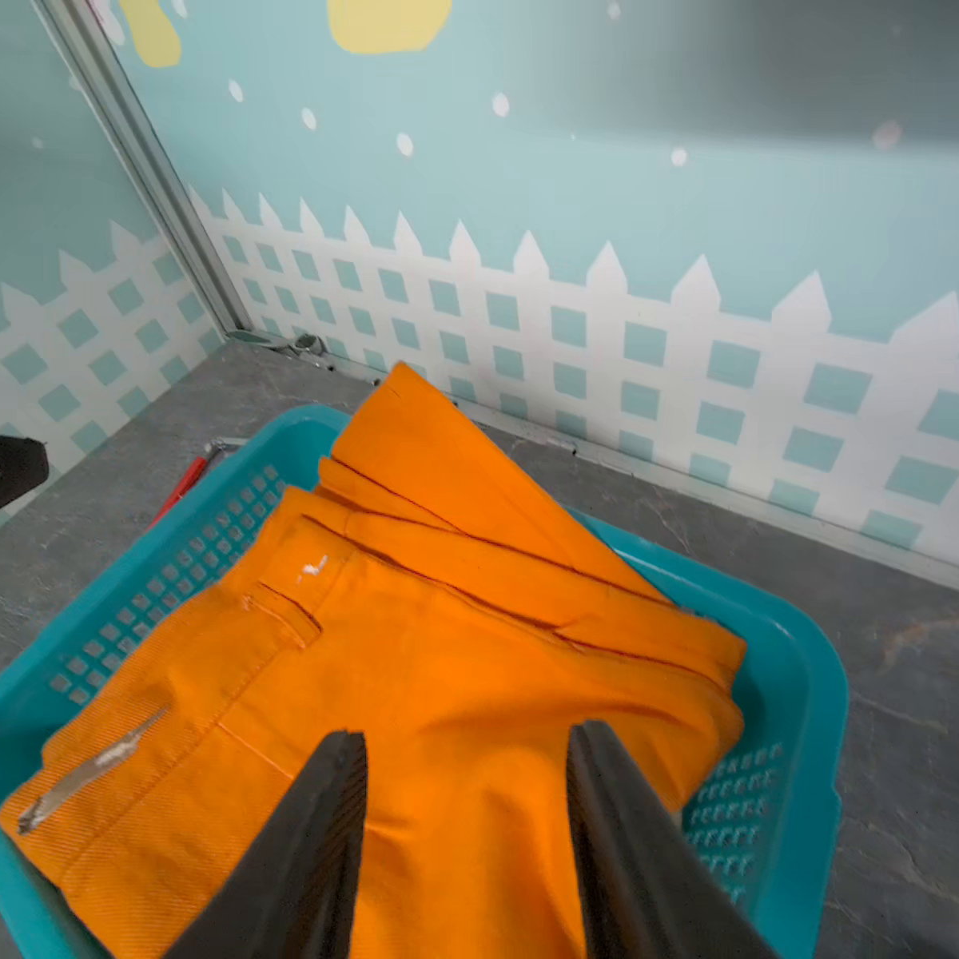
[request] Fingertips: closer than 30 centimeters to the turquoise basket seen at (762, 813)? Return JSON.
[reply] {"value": true}
